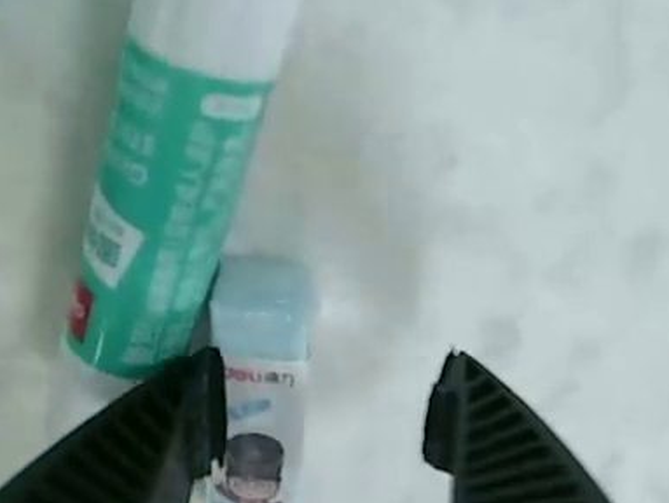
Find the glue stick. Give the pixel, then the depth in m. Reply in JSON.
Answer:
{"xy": [172, 229], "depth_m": 0.118}

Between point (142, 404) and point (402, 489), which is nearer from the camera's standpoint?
point (142, 404)

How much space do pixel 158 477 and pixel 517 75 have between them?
3.14 inches

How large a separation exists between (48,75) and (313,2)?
0.043 meters

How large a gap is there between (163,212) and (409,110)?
42mm

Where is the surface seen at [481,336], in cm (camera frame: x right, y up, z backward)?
(2.7, -1.6, -14.7)

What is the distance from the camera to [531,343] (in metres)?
0.146

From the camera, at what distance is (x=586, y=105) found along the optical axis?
12.7 centimetres

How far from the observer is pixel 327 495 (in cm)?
16.6

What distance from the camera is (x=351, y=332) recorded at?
0.148 metres

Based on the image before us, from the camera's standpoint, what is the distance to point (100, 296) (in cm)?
12.4

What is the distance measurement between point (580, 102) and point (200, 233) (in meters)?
0.062

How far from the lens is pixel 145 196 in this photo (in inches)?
4.52

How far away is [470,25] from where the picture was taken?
12.1cm

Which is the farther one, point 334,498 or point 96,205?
point 334,498

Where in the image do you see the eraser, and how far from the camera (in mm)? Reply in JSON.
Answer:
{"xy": [252, 456], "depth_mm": 132}

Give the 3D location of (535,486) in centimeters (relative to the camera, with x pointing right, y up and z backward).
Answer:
(2.5, -3.0, -10.2)

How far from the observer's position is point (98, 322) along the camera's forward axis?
12.6 cm
